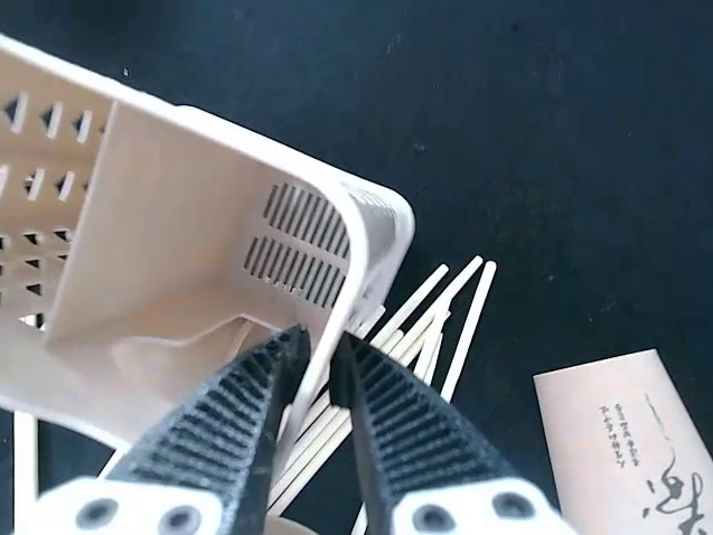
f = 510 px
### Give me the direct distance from the spot at (x=468, y=247) to the spot at (x=585, y=125). (in cm) Answer in a sentence.
The distance from the spot at (x=468, y=247) to the spot at (x=585, y=125) is 9 centimeters.

### What's the difference between how far the spot at (x=490, y=312) is and how far the spot at (x=174, y=437) is from the camera? (in cm) Answer in a sentence.
Compared with the spot at (x=174, y=437), the spot at (x=490, y=312) is farther from the lens by 17 centimeters.

### What's the range from the camera to the spot at (x=489, y=387)? (in cm) Answer in a sentence.
Seen from the camera, the spot at (x=489, y=387) lies at a depth of 26 centimeters.

### Report the depth value at the spot at (x=505, y=365). (in cm) Answer in a sentence.
Measured from the camera, the spot at (x=505, y=365) is 26 centimeters away.

